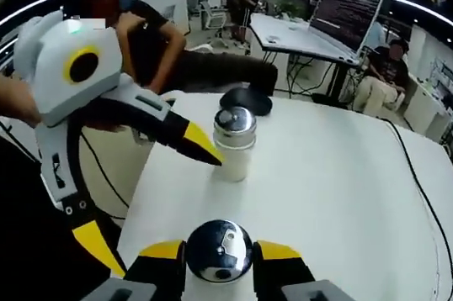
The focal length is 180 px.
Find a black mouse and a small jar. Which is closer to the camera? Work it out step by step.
Black mouse: pixel (244, 97), depth ≈ 31.6 cm
Small jar: pixel (235, 123), depth ≈ 17.1 cm
Compare the depths: 17.1 < 31.6
Closer: small jar
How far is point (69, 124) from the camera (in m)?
0.096
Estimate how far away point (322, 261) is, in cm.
15.8
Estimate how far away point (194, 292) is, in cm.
14.7
